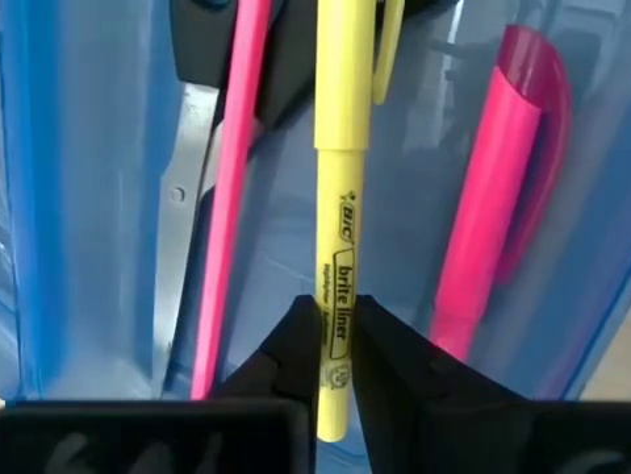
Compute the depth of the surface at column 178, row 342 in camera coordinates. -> The camera is 15.1 centimeters from the surface at column 178, row 342.
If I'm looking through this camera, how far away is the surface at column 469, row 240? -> Close to 9.3 centimeters.
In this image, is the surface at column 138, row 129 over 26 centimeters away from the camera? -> No.
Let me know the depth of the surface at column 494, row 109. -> Estimated at 8.5 centimeters.
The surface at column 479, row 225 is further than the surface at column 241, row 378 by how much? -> Roughly 2.7 centimeters farther from the camera.
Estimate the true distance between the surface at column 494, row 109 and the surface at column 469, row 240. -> I get 2.7 centimeters.
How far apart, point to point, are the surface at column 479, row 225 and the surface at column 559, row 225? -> Best guess: 2.0 centimeters.
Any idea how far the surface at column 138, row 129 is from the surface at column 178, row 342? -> Estimated: 7.5 centimeters.
